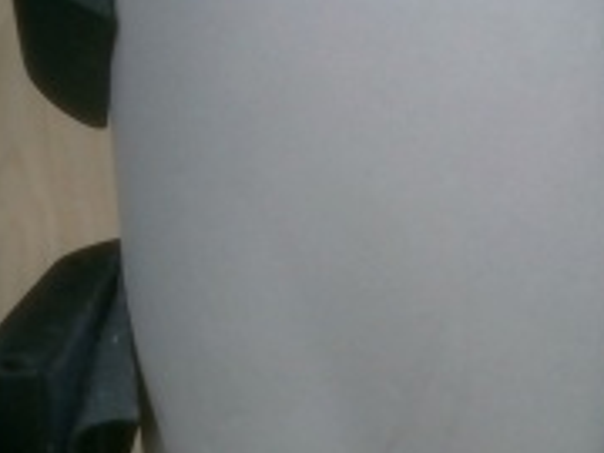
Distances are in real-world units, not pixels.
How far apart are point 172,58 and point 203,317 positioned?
24 mm

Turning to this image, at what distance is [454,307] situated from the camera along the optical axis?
6.4 centimetres

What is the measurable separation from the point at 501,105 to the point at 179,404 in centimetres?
4.1

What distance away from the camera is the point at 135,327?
7.6cm

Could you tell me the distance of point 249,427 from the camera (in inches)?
2.61

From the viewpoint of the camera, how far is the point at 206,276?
67 millimetres

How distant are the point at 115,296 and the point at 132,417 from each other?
0.054 feet

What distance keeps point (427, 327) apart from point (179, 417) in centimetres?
2.6

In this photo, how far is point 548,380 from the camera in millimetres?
67

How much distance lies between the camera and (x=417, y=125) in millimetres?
61

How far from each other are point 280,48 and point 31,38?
3.5 centimetres

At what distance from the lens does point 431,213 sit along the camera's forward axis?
0.063 m

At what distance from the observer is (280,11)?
61 millimetres

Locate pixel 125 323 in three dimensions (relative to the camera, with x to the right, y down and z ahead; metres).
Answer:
(-0.019, 0.011, 0.079)

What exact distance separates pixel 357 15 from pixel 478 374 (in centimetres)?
3.3

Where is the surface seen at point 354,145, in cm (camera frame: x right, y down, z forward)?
(0.4, -0.7, 6.1)

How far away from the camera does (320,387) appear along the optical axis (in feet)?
0.212

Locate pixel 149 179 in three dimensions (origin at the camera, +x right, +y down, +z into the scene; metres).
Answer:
(-0.015, -0.004, 0.070)
